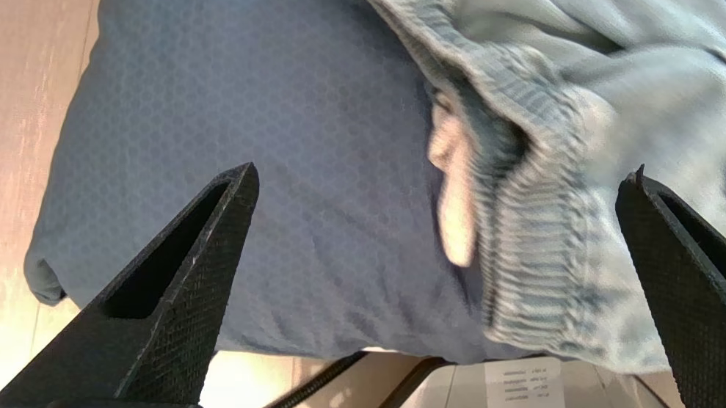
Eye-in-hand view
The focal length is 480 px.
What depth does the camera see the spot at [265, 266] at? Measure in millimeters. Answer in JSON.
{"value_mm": 276}
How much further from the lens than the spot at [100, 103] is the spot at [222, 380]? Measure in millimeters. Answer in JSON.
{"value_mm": 522}
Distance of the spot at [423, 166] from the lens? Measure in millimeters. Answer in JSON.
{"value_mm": 268}
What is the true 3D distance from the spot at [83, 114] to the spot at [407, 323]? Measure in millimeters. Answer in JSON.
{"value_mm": 229}
